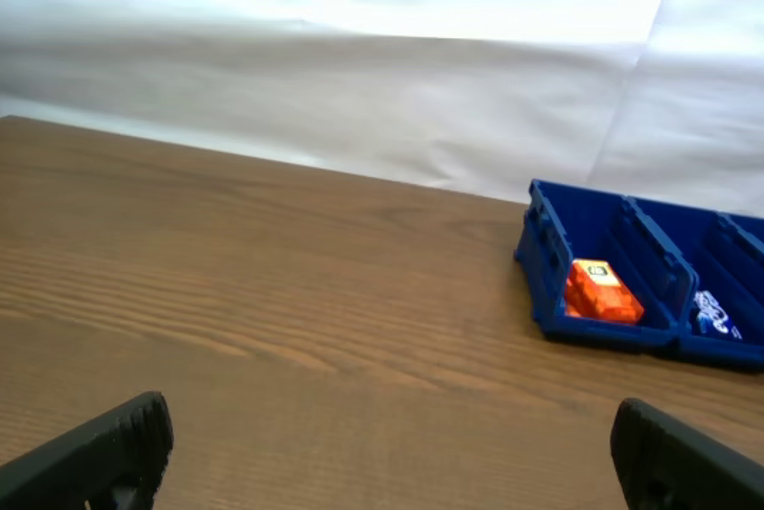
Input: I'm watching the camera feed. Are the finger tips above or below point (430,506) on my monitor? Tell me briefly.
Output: In the 2D image, the finger tips are above point (430,506).
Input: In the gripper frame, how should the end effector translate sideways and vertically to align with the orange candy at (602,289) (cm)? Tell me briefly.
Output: Shift 16 cm right and 12 cm down.
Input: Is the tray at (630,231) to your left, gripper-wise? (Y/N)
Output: N.
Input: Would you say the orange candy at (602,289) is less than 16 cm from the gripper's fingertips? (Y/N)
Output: N.
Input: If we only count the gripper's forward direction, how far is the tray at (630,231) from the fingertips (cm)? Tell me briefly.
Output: Approx. 34 cm.
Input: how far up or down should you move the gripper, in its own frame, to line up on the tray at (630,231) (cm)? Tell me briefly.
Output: Go 10 cm down.
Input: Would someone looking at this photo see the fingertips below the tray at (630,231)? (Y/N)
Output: Y.
